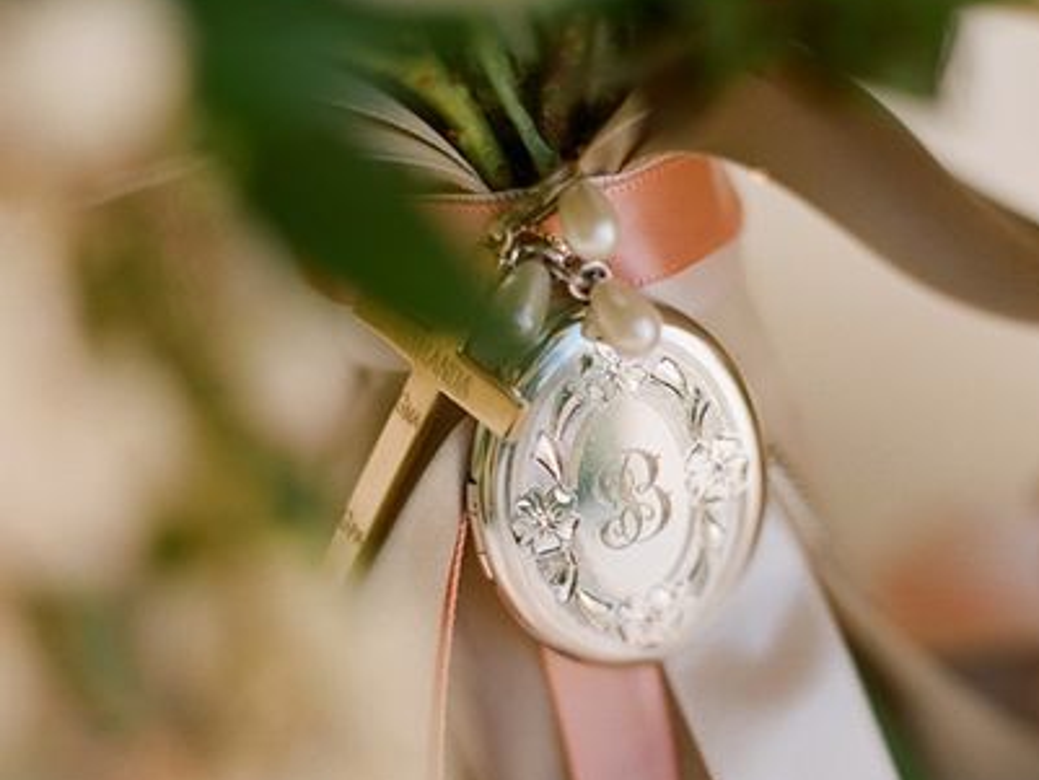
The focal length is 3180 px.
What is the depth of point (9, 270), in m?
0.223
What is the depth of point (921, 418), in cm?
41.7
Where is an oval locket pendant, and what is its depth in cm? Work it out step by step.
Location: (620, 493)
Edge pixels: (573, 654), (669, 312)
Size in pixels = √((669 − 573)² + (654 − 312)²) = 355 px
Actual size ≈ 3.4 cm
Depth = focal length × actual size ÷ size in pixels = 3180 × 3.4 ÷ 355 = 30.5 cm
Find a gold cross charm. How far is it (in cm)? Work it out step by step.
Location: (415, 428)
Edge pixels: (340, 573), (457, 345)
Size in pixels = √((457 − 340)² + (573 − 345)²) = 256 px
Actual size ≈ 2.5 cm
Depth = focal length × actual size ÷ size in pixels = 3180 × 2.5 ÷ 256 = 31.1 cm
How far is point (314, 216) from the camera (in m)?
0.199
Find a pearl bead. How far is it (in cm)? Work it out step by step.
Location: (511, 314)
Edge pixels: (485, 364), (540, 260)
Size in pixels = √((540 − 485)² + (364 − 260)²) = 118 px
Actual size ≈ 1.1 cm
Depth = focal length × actual size ÷ size in pixels = 3180 × 1.1 ÷ 118 = 29.6 cm
